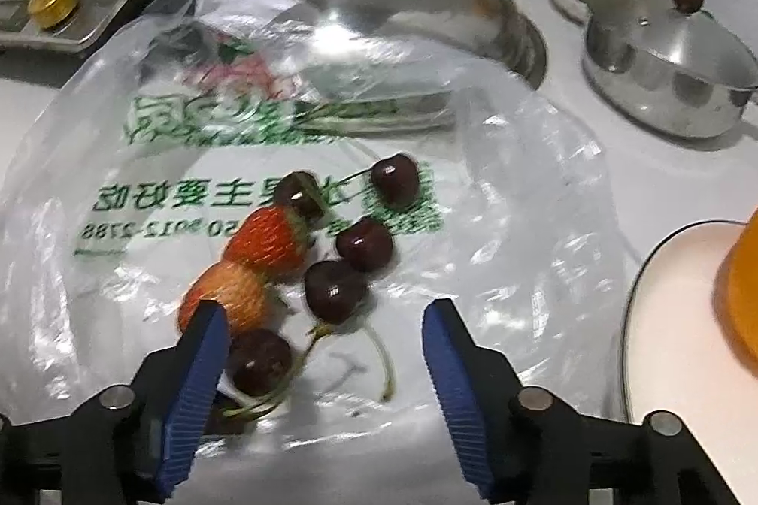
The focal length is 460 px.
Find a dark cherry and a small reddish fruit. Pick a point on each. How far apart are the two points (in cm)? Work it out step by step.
Dark cherry: pixel (366, 246), depth: about 20.2 cm
Small reddish fruit: pixel (270, 243), depth: about 19.3 cm
Difference in the image plane: about 4.1 cm
Depth difference = 20.2 - 19.3 = 0.9 cm
Distance = sqrt(difference in the image plane^2 + depth difference^2) = sqrt(4.1^2 + 0.9^2) = 4.2 cm
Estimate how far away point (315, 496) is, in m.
0.140
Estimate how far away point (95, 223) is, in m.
0.242
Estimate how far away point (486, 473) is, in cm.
6.2
